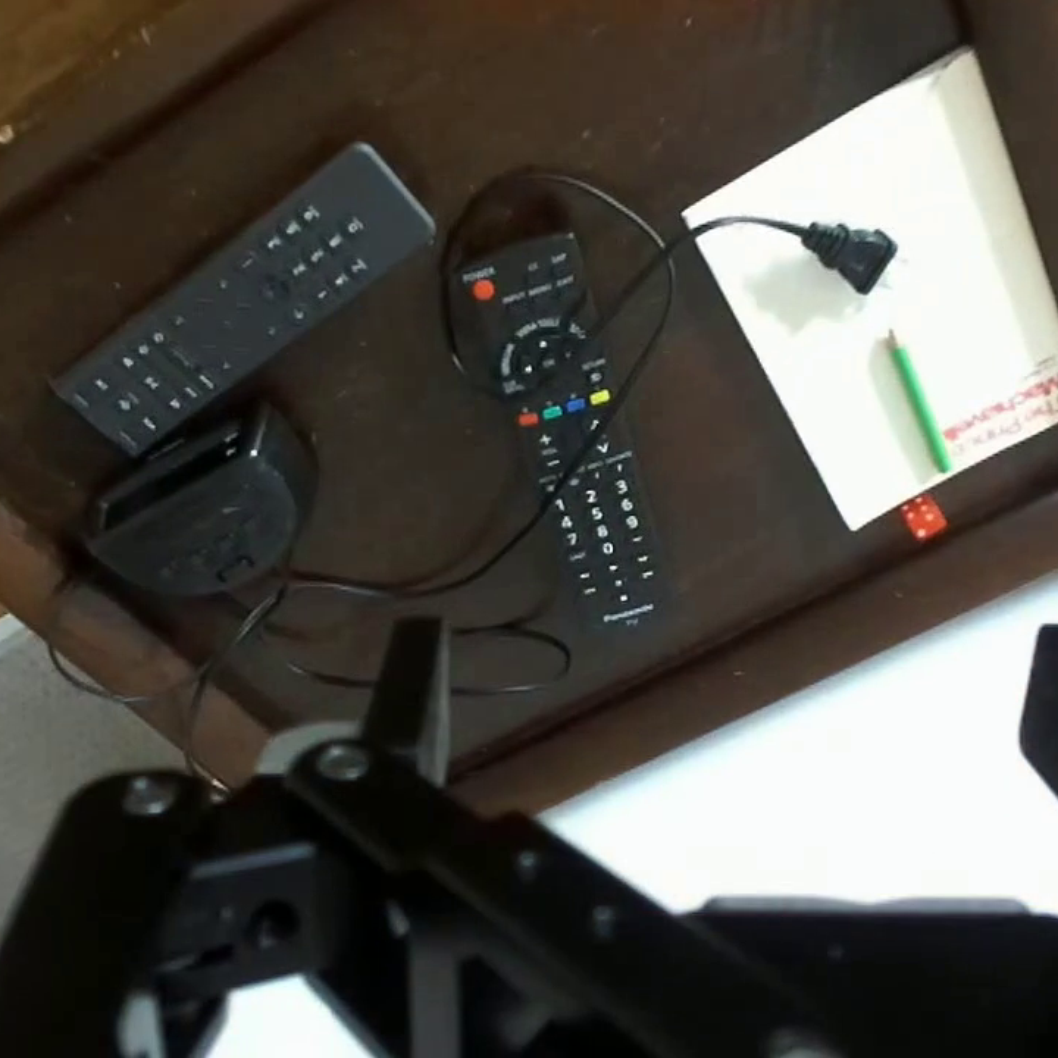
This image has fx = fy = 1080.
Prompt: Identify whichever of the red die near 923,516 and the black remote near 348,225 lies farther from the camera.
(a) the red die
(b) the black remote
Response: a

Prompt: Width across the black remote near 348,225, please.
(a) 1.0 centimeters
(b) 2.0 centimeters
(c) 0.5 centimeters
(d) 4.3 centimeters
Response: d

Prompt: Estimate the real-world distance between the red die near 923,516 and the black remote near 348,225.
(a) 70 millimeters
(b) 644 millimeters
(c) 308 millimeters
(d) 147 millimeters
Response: c

